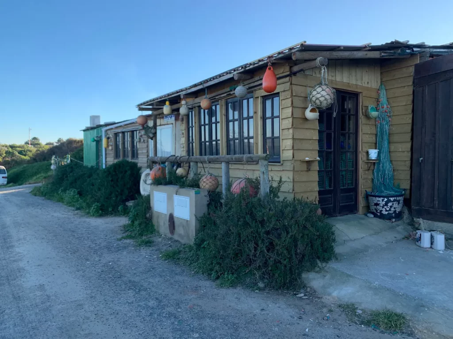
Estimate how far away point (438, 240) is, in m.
5.051
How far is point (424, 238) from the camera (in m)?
5.180
